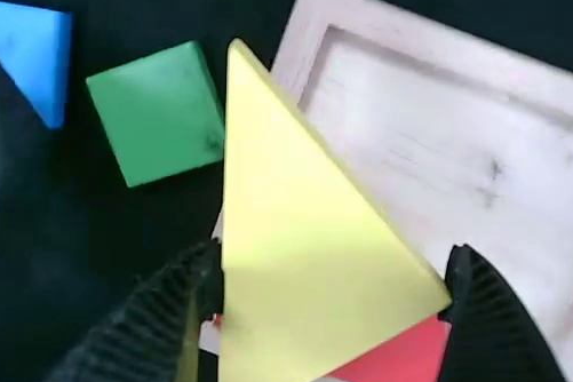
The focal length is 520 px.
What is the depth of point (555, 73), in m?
0.139
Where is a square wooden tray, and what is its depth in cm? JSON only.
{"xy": [472, 149], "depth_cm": 15.0}
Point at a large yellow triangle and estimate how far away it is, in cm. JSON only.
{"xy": [301, 263], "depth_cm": 11.7}
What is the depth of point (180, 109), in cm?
15.2
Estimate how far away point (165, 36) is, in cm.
15.4
